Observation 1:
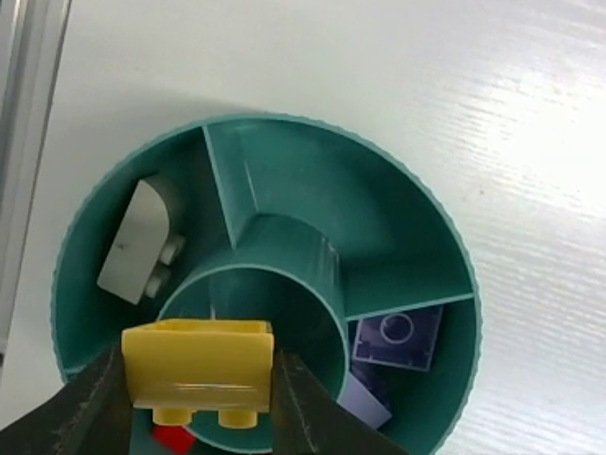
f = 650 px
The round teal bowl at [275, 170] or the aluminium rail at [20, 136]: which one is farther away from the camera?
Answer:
aluminium rail
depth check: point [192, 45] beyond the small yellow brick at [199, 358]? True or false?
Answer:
true
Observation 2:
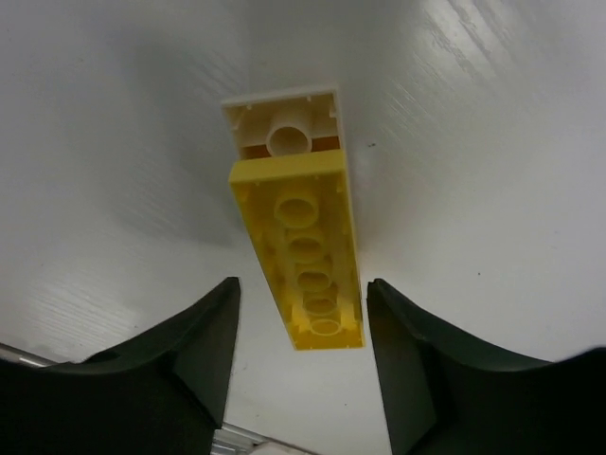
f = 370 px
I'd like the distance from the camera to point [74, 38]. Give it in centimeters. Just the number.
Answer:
10.8
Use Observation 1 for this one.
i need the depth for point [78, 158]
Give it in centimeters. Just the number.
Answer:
30.4
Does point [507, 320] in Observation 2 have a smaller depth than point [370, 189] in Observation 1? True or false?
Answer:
true
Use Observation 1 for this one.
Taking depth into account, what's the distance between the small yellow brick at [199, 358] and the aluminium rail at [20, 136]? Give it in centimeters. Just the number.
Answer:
26.1
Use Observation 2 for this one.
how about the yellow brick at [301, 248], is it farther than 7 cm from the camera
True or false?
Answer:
true
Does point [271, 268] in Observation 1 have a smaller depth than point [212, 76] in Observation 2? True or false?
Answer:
false
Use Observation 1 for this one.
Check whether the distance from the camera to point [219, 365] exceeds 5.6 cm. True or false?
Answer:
true
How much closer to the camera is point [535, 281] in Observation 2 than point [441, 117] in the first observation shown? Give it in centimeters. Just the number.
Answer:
12.3
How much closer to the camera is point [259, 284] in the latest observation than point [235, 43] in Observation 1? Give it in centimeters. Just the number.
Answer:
11.1
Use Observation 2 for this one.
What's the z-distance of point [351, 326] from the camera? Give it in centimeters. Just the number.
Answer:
15.0
